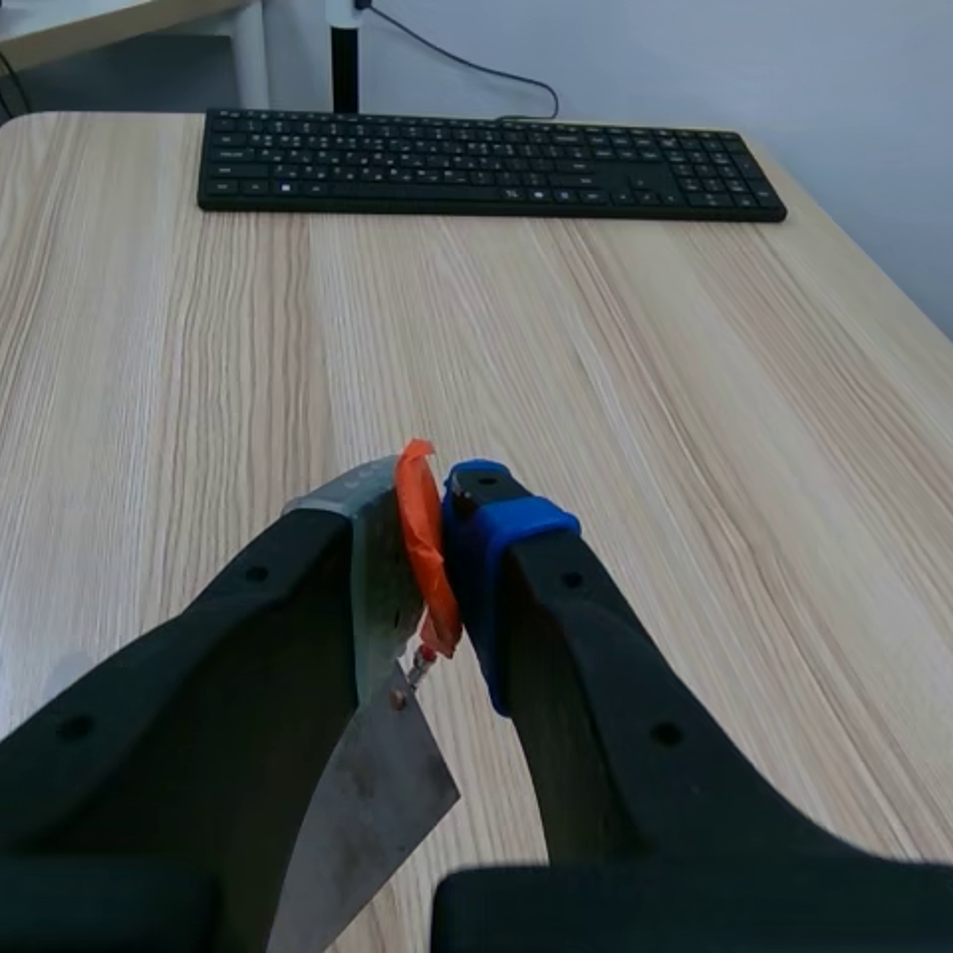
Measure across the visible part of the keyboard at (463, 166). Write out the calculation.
Real size ≈ 40.6 cm
Edge pixels: (201, 159), (765, 176)
Apparent size = √((765 - 201)² + (176 - 159)²) = 564 px
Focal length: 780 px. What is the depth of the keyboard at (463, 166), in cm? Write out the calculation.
Distance from the camera = focal length × real size / apparent size = 780 × 40.6 / 564 = 56.1 cm
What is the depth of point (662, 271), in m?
0.507
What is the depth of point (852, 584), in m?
0.348
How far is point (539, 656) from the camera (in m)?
0.087
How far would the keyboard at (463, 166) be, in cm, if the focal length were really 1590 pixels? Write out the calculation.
Distance from the camera = focal length × real size / apparent size = 1590 × 40.6 / 564 = 114.5 cm
